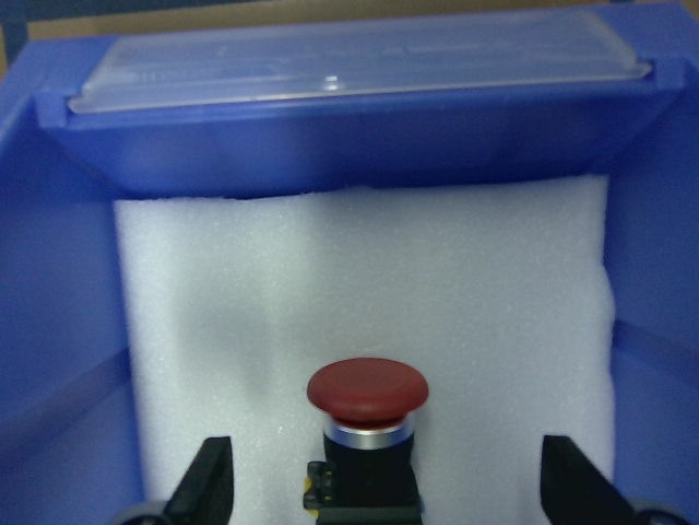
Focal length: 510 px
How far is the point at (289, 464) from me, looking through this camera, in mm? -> 183 millimeters
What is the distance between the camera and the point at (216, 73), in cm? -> 14.2 centimeters
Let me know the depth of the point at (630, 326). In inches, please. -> 6.6 inches
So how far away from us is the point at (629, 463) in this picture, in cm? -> 17.4 centimeters
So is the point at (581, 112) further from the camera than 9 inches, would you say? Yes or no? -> no
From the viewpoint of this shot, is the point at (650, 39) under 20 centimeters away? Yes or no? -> yes
